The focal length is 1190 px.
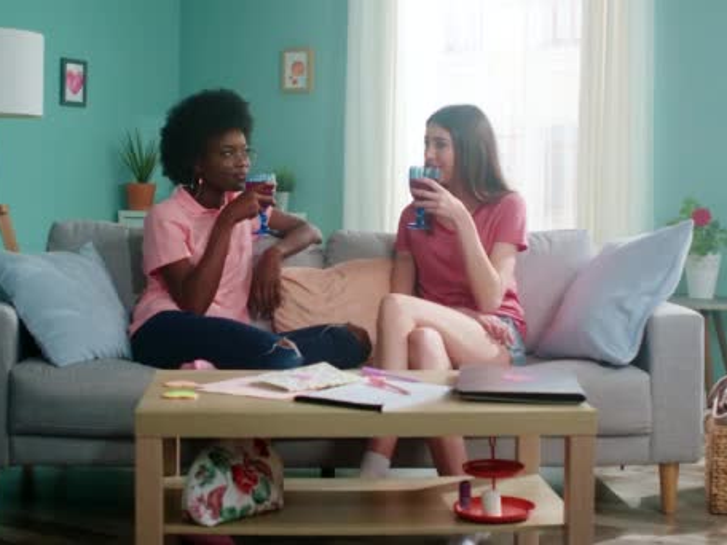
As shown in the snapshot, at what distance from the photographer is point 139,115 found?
20.5 ft

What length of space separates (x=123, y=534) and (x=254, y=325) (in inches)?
29.3

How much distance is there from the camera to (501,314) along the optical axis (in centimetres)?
331

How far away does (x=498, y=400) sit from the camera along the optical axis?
2340 millimetres

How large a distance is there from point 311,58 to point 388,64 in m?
0.51

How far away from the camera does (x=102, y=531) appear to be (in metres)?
3.06

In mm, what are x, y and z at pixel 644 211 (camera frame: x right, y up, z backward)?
(1267, 277, -5373)

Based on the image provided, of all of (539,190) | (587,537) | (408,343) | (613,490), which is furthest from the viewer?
(539,190)

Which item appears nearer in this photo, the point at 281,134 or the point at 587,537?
the point at 587,537

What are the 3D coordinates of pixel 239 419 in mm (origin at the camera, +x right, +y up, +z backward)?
(-235, -280, -2255)

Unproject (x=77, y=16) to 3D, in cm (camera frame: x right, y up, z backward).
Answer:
(-140, 125, -581)

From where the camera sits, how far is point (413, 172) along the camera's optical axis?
10.4 ft

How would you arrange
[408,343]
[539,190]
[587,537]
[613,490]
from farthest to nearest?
[539,190] > [613,490] > [408,343] > [587,537]

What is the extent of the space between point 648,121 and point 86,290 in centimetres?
293

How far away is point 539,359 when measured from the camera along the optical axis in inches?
138

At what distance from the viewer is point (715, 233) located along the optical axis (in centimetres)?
498

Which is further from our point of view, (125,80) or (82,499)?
(125,80)

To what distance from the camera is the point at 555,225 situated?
5665mm

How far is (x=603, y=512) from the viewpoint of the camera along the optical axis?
332 centimetres

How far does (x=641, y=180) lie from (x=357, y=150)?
1.46 metres

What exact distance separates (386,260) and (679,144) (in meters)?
2.22

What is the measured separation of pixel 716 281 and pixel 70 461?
10.5 feet
